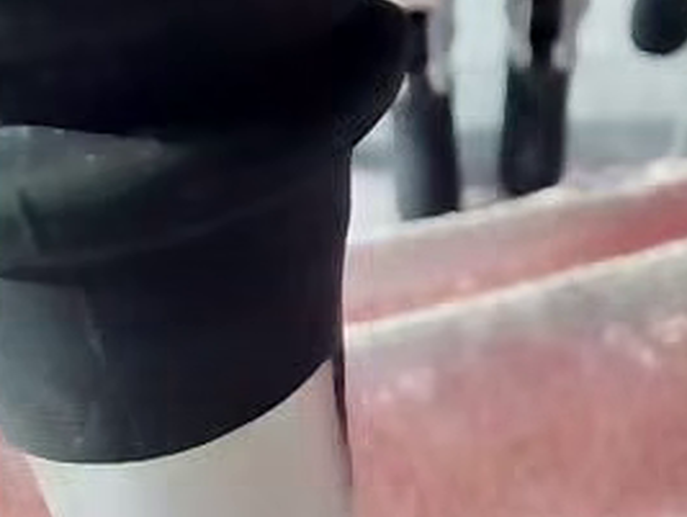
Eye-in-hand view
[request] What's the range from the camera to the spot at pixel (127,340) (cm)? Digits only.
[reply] 6.7
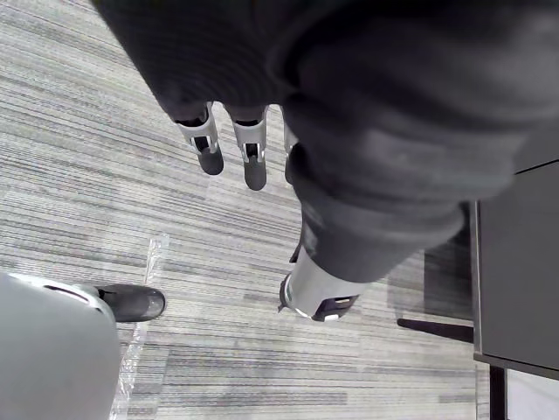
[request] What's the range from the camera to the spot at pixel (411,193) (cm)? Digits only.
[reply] 6.2
